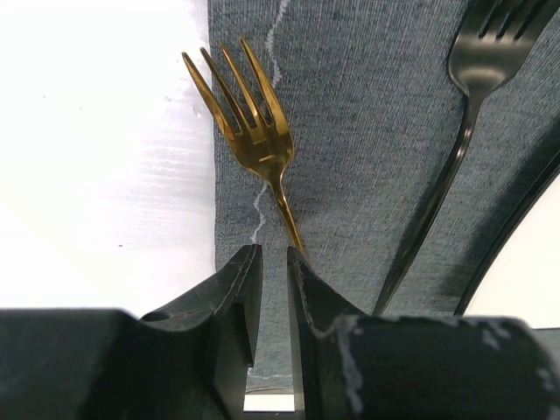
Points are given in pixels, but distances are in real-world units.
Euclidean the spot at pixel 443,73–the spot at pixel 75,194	155 mm
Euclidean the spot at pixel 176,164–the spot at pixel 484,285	174 mm
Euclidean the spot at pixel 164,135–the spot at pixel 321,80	62 mm
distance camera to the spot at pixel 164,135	131 mm
